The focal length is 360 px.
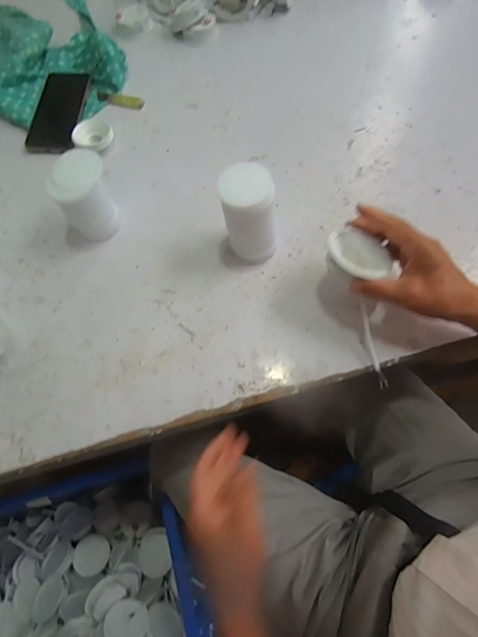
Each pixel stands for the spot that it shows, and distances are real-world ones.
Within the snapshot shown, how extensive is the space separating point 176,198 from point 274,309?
0.722ft

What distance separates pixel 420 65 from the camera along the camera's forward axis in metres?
0.590

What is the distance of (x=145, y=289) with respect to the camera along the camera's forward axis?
46.6 centimetres

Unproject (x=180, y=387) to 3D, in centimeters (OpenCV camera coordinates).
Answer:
(-6.7, 7.9, 41.7)

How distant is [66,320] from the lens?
1.500ft

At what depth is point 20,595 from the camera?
73.0cm

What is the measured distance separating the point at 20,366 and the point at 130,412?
152 mm

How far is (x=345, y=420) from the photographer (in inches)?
23.62

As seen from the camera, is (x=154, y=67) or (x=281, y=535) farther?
(x=154, y=67)

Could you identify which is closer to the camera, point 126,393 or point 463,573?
point 463,573

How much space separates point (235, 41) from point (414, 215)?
0.457 metres

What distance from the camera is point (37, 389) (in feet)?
1.407

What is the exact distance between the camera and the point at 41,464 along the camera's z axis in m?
0.397

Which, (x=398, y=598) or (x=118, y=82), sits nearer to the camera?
(x=398, y=598)

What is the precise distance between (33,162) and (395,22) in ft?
2.150

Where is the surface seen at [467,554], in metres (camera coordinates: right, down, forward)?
(0.173, 0.180, 0.277)

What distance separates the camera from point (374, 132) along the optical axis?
0.545m

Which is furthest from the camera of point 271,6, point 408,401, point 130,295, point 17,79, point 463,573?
point 271,6

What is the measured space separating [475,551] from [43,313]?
1.647 ft

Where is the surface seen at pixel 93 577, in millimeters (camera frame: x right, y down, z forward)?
(-292, 519, 732)

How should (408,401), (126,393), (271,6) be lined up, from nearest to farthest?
(126,393) < (408,401) < (271,6)

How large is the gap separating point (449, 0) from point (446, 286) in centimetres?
64.7

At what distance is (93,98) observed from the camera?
60.1cm
